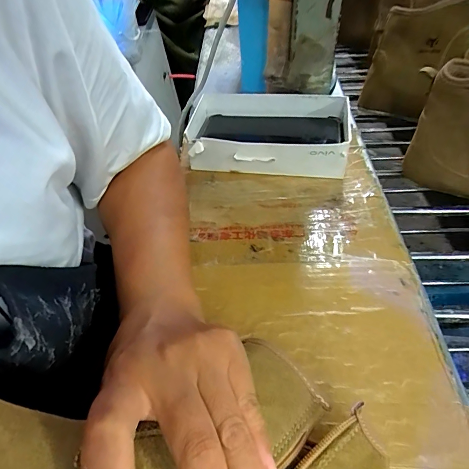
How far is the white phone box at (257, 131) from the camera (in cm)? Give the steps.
Edges: (186, 129), (352, 138)
True size ≈ 20.1 cm
Apparent size = sqrt((352 - 186)^2 + (138 - 129)^2) = 166 px
Focal length ≈ 360 px
Distance from the camera = focal length * true size / apparent size = 360 * 20.1 / 166 = 43.6 cm
